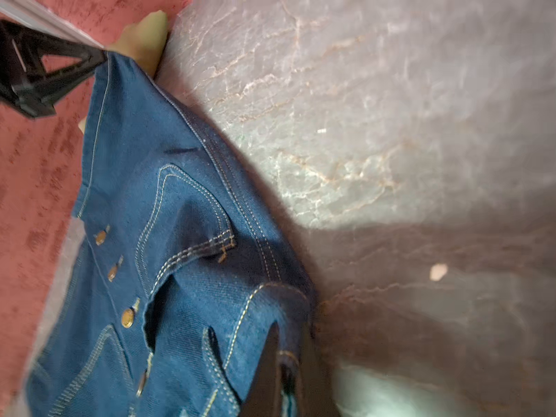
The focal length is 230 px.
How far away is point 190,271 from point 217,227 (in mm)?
34

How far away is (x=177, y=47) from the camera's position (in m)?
0.337

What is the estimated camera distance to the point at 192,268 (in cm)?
16.6

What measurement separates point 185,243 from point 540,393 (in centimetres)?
19.2

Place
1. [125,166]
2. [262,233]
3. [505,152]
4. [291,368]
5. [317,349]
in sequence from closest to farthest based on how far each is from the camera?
[291,368] → [505,152] → [317,349] → [262,233] → [125,166]

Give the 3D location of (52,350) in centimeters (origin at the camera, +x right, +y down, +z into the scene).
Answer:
(-29.3, 17.3, 31.4)

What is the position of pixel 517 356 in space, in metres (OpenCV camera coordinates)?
(0.086, 0.049, 0.082)

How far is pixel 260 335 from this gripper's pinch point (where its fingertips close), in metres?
0.027

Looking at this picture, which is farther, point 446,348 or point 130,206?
point 130,206

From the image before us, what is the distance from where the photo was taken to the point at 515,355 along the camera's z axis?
8.2cm

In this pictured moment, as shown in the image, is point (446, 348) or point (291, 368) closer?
point (291, 368)

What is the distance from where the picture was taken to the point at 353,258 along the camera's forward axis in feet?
0.408

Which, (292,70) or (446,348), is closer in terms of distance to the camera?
(446,348)

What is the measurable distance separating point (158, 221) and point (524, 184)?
0.255m

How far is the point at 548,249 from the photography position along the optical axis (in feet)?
0.269

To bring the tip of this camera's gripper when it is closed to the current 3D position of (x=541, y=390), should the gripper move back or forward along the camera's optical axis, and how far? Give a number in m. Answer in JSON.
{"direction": "back", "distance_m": 0.019}

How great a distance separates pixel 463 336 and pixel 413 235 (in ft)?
0.134

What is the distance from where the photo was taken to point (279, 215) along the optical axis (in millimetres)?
161

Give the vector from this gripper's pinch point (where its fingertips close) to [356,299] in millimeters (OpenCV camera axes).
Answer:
(38, -5, 24)

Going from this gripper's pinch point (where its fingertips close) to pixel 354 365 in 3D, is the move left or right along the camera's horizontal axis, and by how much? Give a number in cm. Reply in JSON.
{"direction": "right", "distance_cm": 3.5}

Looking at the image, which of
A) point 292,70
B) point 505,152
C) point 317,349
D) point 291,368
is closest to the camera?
point 291,368

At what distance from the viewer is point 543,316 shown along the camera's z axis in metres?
0.080

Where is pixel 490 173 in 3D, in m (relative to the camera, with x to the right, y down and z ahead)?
(0.089, -0.014, 0.096)

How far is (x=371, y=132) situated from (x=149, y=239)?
22.1 cm

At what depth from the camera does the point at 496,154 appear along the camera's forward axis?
95 mm

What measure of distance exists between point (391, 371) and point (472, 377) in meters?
0.030

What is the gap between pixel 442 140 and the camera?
4.28 inches
